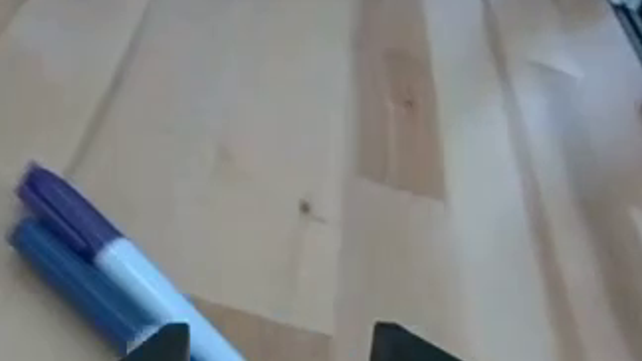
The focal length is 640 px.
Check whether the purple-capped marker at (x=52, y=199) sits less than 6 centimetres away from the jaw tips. No
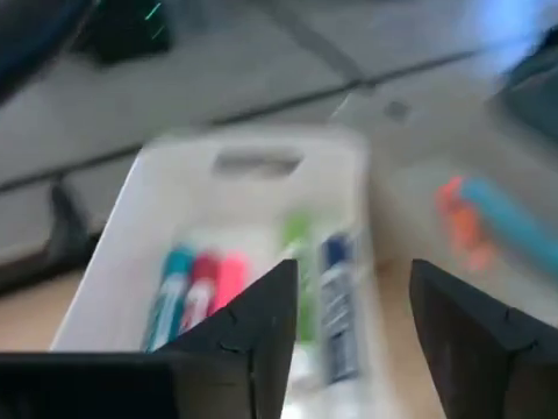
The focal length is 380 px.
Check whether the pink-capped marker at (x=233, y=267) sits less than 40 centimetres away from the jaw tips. Yes
